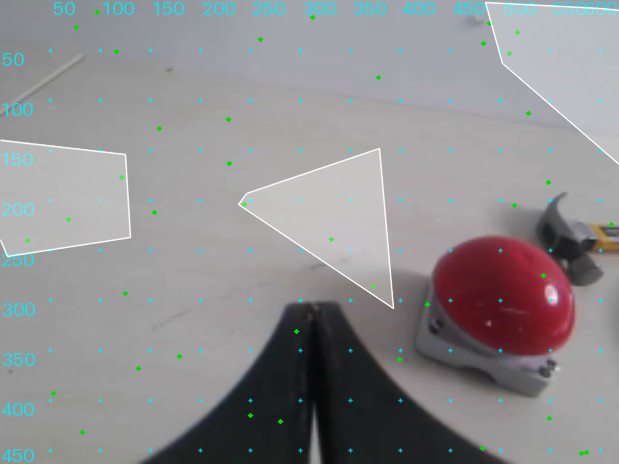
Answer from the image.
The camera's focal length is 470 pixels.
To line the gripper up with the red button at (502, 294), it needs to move 11.0 centimetres right.
